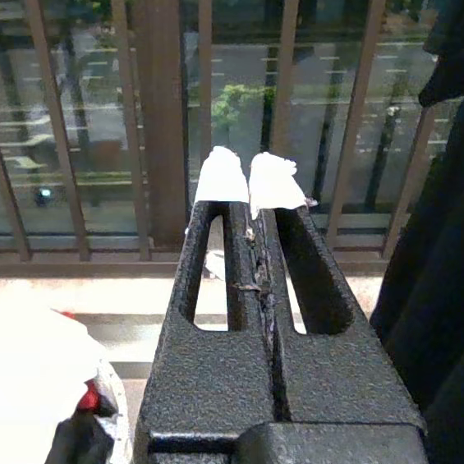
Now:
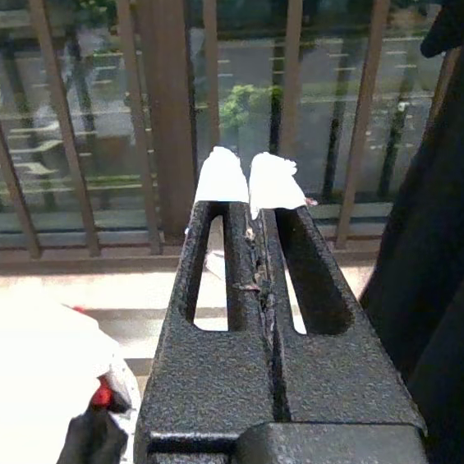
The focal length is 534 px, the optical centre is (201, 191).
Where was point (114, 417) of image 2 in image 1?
[100, 421]
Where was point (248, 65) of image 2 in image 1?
[241, 65]
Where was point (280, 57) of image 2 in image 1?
[274, 57]
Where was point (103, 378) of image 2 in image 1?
[90, 382]
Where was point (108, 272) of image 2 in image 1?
[98, 269]
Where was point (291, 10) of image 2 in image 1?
[287, 9]
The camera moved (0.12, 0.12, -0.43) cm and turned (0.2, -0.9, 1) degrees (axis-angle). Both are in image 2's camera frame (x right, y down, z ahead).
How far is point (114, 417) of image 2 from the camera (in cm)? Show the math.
Match in image 1: (100, 421)
Lens distortion: small
Corrected for the turn = (100, 421) rotated by (-0.2, 0.9, -1) degrees = (113, 424)
Disparity in y = 424 − 417 = 7 px, too small to triangulate
Estimated depth ≈ 89.2 cm
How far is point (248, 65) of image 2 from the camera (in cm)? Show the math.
Match in image 1: (241, 65)
Lens distortion: small
Corrected for the turn = (241, 65) rotated by (-0.2, 0.9, -1) degrees = (247, 66)
Disparity in x = 247 − 248 = -1 px, too small to triangulate
Estimated depth ≈ 87.4 cm
